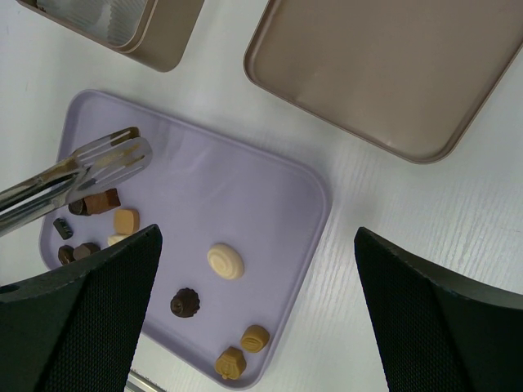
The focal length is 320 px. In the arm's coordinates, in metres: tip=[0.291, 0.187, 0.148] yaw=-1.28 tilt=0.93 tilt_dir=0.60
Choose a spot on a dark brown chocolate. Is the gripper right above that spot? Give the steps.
Dark brown chocolate: pixel (184, 304)
Spot straight below the gripper: (317, 216)
Error right in the image ≈ -0.126 m
Error up in the image ≈ -0.089 m
Image right, in the arm's axes = (cos(yaw), sin(yaw)) = (cos(-1.28), sin(-1.28)) = (0.287, -0.958)
Image up, in the arm's axes = (-sin(yaw), cos(yaw)) = (0.958, 0.287)
Move = error right · image right + error up · image up = -0.126 · (0.287, -0.958) + (-0.089) · (0.958, 0.287) = (-0.121, 0.095) m
Goal = tip + move = (0.291, 0.187) + (-0.121, 0.095) = (0.170, 0.282) m
Length of the move = √((-0.121)² + 0.095²) = 0.154 m
Lined up (within 0.02 m)? 0.154 ≥ 0.02, so no
